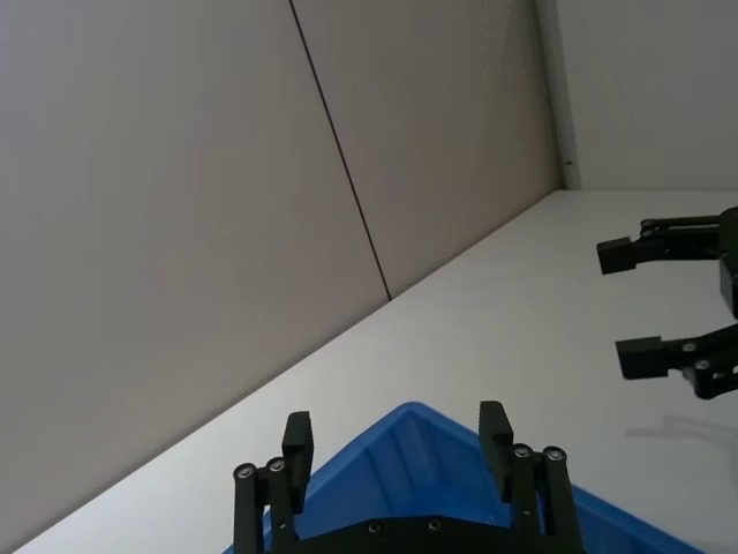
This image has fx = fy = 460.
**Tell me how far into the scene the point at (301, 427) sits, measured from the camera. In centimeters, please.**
approx. 16.9 centimeters

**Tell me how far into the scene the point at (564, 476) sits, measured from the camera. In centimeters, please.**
approx. 14.6 centimeters

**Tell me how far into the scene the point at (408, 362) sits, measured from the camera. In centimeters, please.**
approx. 49.6 centimeters

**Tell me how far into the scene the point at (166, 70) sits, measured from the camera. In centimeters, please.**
approx. 44.0 centimeters

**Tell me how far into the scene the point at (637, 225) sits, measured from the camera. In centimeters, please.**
approx. 63.5 centimeters

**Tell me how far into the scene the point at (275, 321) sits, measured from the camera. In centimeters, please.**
approx. 54.6 centimeters

